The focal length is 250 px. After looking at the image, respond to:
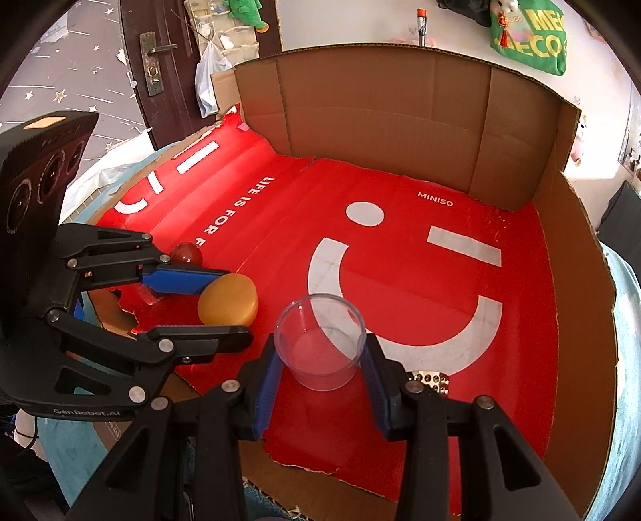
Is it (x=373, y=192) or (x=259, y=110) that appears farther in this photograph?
(x=259, y=110)

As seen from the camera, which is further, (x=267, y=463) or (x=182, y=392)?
(x=182, y=392)

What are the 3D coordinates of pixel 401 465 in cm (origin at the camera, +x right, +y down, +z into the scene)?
(3.7, 8.8, 8.6)

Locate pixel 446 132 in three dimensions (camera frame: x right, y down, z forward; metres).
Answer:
(0.112, -0.131, 0.171)

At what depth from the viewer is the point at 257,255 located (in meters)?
0.176

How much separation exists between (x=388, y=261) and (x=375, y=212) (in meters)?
0.055

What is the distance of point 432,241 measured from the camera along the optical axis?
0.575 ft

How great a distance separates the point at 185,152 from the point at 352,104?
0.184 metres

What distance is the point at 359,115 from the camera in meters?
0.202

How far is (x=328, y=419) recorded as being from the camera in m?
0.106

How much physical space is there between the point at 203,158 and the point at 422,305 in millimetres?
267

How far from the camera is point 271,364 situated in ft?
0.309

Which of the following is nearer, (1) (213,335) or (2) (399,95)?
(1) (213,335)

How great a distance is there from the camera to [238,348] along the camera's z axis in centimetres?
12.4

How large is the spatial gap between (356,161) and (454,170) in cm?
10.6

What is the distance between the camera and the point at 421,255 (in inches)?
6.60

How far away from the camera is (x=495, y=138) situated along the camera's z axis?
146 millimetres

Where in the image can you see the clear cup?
(321, 341)
